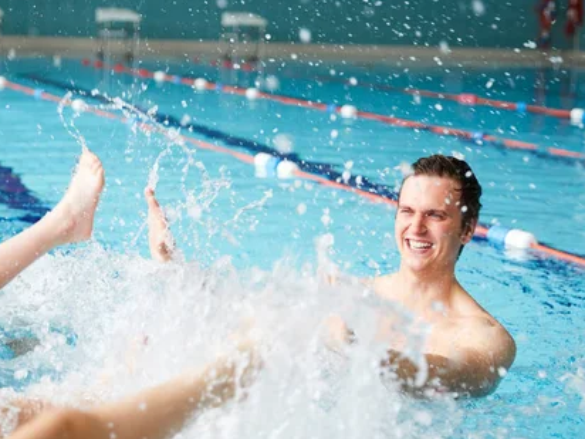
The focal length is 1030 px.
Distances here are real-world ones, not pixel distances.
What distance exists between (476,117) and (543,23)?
7.48 metres

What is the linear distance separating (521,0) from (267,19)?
3959 mm

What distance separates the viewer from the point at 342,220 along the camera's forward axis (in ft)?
16.3

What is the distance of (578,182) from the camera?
610cm

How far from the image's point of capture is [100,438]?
3.65 feet

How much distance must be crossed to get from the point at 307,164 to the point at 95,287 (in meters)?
3.10

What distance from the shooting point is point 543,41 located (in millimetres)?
16120

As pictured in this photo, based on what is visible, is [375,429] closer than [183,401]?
No

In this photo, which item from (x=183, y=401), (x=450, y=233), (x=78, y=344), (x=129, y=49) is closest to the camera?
(x=183, y=401)

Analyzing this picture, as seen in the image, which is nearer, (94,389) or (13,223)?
(94,389)

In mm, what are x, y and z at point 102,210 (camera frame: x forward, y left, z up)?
(4960, 916, 41)

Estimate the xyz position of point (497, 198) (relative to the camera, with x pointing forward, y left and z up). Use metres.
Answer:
(5.62, -1.11, 0.11)

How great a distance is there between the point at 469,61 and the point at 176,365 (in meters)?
13.6

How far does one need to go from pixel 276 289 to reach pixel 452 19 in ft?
46.5

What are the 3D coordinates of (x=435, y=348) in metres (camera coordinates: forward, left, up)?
(2.32, -0.32, -0.29)

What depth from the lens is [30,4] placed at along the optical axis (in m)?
14.3

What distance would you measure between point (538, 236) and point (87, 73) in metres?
7.98

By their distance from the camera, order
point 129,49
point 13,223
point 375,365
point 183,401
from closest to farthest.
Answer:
point 183,401
point 375,365
point 13,223
point 129,49

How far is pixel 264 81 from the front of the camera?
11532mm

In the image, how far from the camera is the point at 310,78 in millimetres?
12037

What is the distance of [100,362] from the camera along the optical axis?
2677 millimetres

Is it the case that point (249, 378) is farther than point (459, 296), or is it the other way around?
point (459, 296)

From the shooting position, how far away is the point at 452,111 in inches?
370
